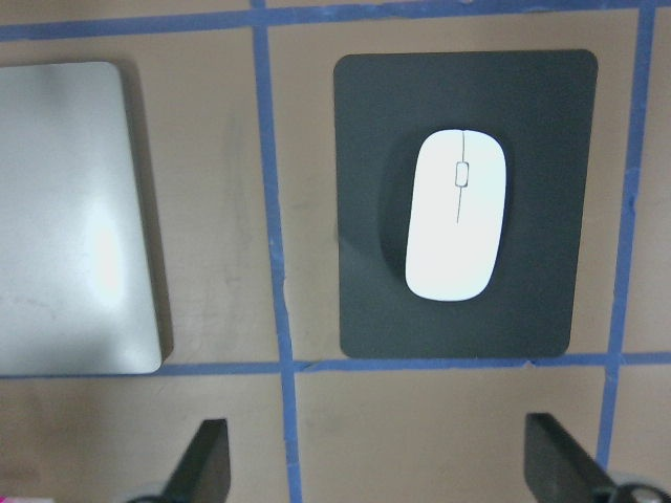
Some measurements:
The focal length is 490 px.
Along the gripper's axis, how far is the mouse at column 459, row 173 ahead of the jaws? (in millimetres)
roughly 153 millimetres
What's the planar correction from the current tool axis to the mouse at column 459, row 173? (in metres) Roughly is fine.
0.06 metres right, then 0.09 metres up
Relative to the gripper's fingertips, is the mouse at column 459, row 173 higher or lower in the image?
higher
